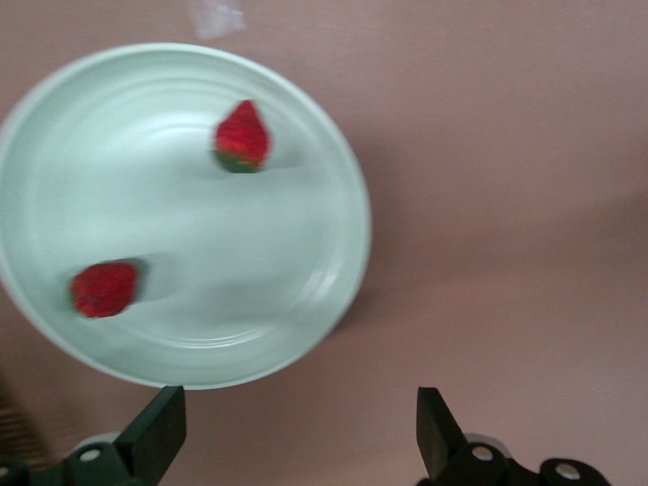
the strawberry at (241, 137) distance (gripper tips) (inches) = 5.0
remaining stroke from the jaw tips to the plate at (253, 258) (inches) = 3.5
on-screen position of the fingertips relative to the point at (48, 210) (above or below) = below
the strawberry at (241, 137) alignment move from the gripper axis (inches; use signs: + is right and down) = -1.3, -4.5
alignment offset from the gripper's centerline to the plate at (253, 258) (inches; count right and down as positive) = -1.4, -1.9
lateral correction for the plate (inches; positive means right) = -1.4
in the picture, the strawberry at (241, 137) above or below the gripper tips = above
